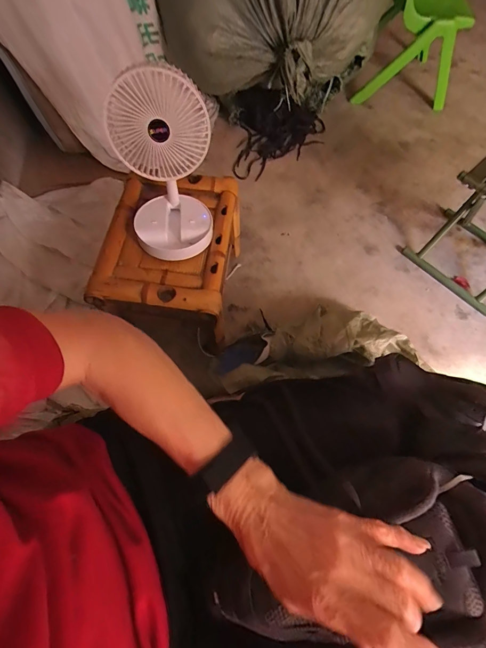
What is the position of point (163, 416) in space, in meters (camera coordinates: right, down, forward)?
(-0.068, 0.079, 0.280)

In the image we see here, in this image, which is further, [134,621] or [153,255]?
[153,255]

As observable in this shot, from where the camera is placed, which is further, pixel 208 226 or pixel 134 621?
pixel 208 226

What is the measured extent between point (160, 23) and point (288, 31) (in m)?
0.429

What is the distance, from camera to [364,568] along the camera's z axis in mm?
230

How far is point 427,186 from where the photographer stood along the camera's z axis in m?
1.229

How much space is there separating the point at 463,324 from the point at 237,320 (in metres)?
0.645

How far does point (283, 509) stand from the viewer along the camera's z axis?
26.5 cm

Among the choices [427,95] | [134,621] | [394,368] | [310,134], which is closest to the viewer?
[134,621]

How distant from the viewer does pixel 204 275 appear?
0.680m

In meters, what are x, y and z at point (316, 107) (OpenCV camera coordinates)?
(0.303, -0.886, 1.352)

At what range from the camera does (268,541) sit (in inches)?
9.85

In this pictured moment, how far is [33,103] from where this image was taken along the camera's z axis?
3.348 ft

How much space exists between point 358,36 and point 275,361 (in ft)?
3.305

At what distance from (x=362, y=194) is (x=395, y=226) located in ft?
0.586

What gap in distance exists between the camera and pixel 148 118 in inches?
19.93

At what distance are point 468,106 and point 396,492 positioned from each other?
1769 mm

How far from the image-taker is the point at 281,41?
37.43 inches

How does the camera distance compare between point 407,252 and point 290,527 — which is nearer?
point 290,527

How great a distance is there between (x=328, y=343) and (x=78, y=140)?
103.7cm

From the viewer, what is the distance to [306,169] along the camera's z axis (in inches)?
48.24

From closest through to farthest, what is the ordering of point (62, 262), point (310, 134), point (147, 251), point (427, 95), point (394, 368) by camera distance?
point (394, 368) < point (147, 251) < point (62, 262) < point (310, 134) < point (427, 95)

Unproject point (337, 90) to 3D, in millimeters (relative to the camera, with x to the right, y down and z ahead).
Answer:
(376, -931, 1318)
